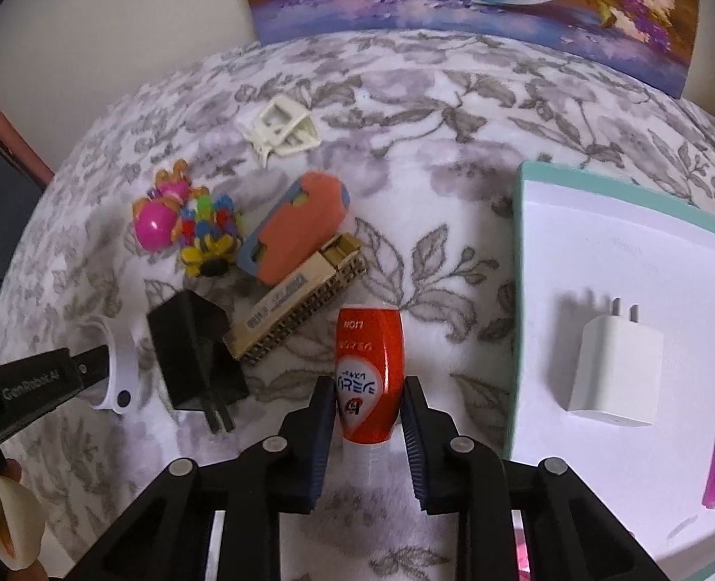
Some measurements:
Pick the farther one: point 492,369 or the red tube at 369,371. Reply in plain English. Point 492,369 is the more distant one.
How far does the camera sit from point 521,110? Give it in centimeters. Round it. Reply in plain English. Point 521,110 sits about 19 cm away.
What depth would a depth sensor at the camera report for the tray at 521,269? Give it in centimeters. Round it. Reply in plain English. Maybe 12 cm.
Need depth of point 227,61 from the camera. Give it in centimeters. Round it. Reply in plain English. Roughly 34 cm.
